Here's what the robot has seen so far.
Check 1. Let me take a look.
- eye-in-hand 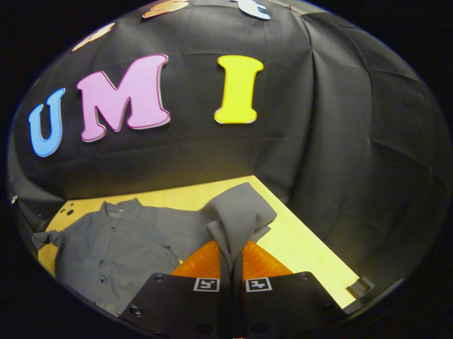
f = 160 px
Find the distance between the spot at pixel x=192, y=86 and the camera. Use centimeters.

43.0

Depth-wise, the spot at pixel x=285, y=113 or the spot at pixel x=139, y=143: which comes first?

spot at pixel x=139, y=143

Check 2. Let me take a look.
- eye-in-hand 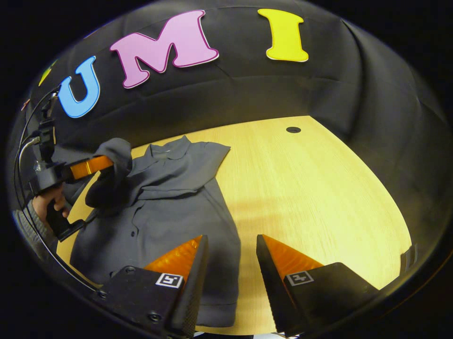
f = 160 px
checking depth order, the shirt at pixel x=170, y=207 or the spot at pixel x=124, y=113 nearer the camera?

shirt at pixel x=170, y=207

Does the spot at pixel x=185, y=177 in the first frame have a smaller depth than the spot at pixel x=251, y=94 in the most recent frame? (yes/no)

No

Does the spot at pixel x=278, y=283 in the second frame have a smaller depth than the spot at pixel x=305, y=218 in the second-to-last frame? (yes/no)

Yes

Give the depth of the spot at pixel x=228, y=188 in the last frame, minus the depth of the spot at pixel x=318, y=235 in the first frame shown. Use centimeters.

-22.8

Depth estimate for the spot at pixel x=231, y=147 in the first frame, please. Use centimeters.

61.7

